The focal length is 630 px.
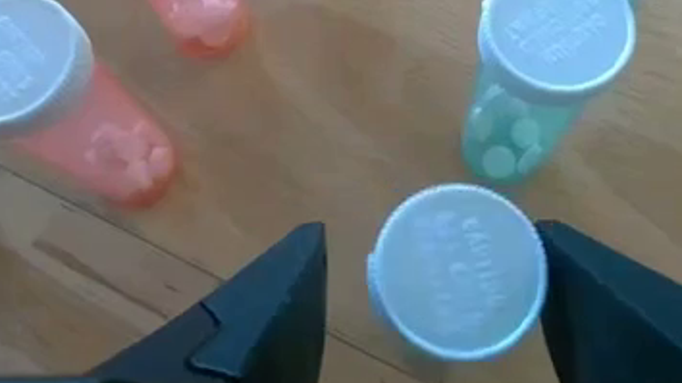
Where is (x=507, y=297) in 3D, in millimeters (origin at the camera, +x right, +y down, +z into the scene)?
(25, 16, 93)

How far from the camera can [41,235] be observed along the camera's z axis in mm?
325

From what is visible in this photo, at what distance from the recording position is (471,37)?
0.174 metres

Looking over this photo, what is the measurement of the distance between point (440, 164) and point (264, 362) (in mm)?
107

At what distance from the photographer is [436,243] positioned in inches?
3.77

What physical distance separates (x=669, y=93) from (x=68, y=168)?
0.505ft

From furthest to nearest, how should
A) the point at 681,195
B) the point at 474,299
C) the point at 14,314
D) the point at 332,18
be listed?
the point at 14,314, the point at 332,18, the point at 681,195, the point at 474,299

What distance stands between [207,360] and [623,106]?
14.2 cm

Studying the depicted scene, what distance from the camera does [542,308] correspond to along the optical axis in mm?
101

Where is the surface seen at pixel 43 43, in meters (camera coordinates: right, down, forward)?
(-0.052, -0.026, 0.111)

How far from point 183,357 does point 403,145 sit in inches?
4.42

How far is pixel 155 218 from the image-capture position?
0.166 m

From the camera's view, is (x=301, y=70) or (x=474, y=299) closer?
(x=474, y=299)

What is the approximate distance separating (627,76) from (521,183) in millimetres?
44

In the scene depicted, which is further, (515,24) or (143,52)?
(143,52)

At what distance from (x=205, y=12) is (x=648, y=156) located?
0.123 metres

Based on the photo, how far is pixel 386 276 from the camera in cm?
9.5

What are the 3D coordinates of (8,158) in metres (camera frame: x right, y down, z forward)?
(-0.090, -0.009, 0.175)

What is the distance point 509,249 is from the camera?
9.5cm

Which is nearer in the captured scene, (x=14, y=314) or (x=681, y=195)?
(x=681, y=195)

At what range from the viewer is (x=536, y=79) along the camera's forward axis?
103 mm

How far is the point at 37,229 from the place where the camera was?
0.326 meters

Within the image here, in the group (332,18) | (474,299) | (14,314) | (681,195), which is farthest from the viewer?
(14,314)
